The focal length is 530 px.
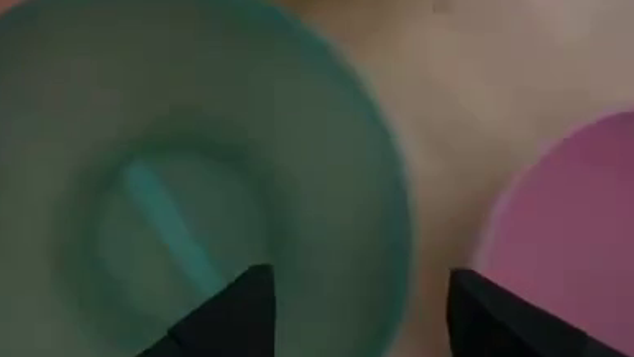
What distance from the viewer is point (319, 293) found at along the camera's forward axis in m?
0.226

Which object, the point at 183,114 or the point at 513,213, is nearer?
the point at 513,213

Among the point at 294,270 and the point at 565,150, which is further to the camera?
the point at 294,270

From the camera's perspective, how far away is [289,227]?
0.767ft

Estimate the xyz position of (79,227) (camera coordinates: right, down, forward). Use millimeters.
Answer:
(-104, 22, 229)

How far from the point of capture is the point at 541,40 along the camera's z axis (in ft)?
0.866

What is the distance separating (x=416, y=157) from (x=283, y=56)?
0.082 metres

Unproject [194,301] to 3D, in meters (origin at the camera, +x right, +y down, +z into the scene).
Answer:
(-0.054, 0.054, 0.232)

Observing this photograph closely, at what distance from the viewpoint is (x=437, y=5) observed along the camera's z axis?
26.1 cm

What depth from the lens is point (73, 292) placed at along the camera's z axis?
0.730 feet

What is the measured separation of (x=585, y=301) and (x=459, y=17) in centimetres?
14.2

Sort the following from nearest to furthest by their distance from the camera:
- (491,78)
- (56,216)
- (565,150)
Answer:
(565,150) → (56,216) → (491,78)

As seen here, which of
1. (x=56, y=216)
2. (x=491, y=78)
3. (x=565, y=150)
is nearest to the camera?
(x=565, y=150)

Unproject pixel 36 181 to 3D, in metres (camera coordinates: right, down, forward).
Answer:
(-0.114, 0.001, 0.214)

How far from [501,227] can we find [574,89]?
110 millimetres

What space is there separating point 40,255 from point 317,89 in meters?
0.133

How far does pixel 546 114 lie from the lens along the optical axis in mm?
260

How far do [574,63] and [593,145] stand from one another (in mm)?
81

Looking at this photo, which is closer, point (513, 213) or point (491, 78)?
point (513, 213)

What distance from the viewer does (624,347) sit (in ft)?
0.739

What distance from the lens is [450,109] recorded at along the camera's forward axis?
25.6 cm

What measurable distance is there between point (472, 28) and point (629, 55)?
0.081 meters

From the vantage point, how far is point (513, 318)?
7.9cm
